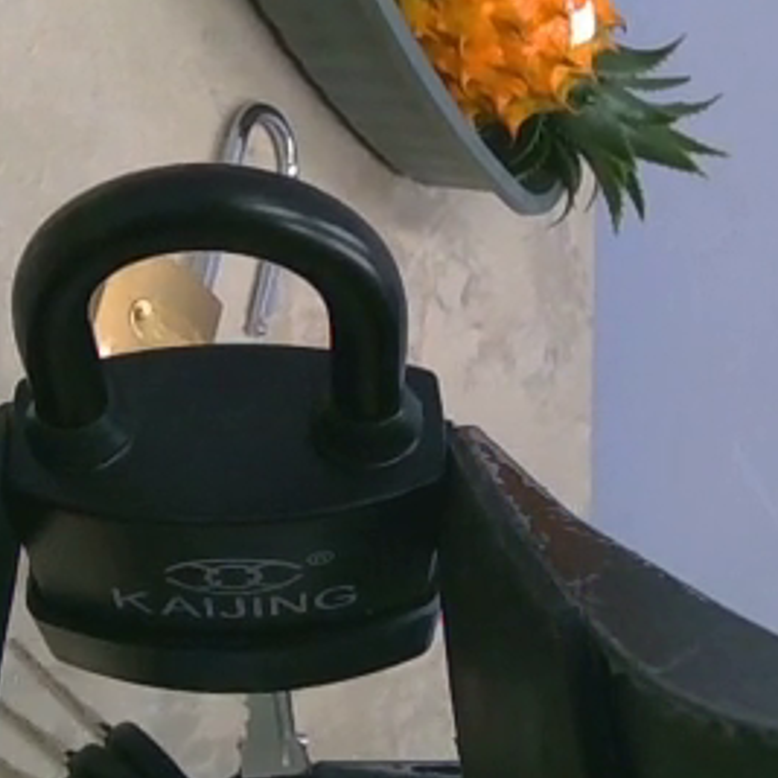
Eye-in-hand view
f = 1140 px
Is the brass padlock at (158, 304) lost if only the left half of the frame is kept? Return JSON.
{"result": "no"}
Was the camera aimed too far right to have the black padlock at (222, 502) centred? Return JSON.
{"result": "yes"}
If you stood beside the camera facing the same way as the lens, which side is the black padlock at (222, 502) on, right or left? Return JSON.
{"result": "left"}
